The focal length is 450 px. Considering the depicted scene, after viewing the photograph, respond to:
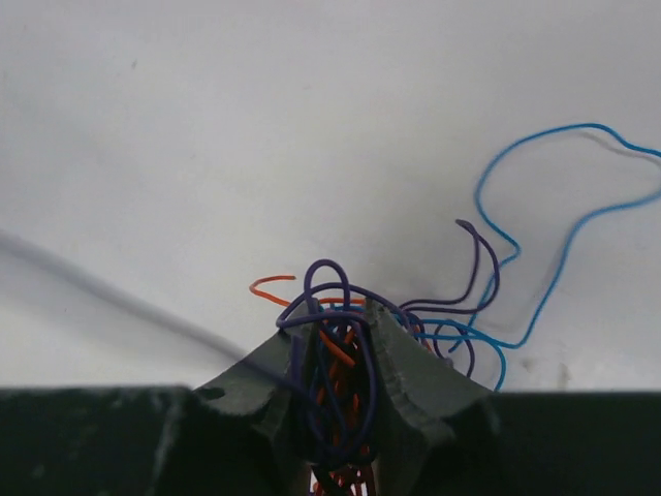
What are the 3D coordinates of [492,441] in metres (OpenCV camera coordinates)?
(0.012, 0.014, 0.031)

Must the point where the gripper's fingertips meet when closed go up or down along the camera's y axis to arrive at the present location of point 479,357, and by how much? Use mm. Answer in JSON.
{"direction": "down", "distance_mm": 33}

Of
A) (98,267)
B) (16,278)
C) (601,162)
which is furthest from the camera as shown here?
(16,278)

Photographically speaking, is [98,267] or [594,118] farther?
[98,267]

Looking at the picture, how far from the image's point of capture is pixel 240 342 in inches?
9.71

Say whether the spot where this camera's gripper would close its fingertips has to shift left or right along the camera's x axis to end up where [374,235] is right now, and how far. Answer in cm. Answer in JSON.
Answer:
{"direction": "right", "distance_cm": 2.0}

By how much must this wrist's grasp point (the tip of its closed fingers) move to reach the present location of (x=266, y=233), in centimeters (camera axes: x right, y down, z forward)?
(-3.8, -2.6, 10.1)

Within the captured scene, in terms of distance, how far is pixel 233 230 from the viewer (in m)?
0.258

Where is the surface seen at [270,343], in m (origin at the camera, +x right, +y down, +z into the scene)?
(-0.014, 0.022, 0.103)

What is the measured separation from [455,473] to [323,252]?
19.6cm

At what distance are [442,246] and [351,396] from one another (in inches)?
4.41

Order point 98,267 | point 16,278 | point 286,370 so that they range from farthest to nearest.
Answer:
point 16,278
point 98,267
point 286,370

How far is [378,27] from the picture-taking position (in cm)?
24.3

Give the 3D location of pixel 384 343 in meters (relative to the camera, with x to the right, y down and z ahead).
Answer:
(0.012, 0.021, 0.100)

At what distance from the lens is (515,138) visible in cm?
21.0

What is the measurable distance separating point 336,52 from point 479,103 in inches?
3.43

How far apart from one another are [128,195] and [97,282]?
5.9cm

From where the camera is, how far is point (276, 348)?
9.8cm

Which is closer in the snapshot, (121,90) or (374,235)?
(374,235)

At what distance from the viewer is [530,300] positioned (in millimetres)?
199

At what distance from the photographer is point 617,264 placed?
18.9cm

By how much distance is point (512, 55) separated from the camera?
0.216 metres

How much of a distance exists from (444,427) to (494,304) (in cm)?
17.4

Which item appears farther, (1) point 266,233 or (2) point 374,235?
(1) point 266,233

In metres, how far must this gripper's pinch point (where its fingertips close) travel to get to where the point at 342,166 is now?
0.109

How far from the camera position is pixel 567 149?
0.662 feet

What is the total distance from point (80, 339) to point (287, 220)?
16.1 centimetres
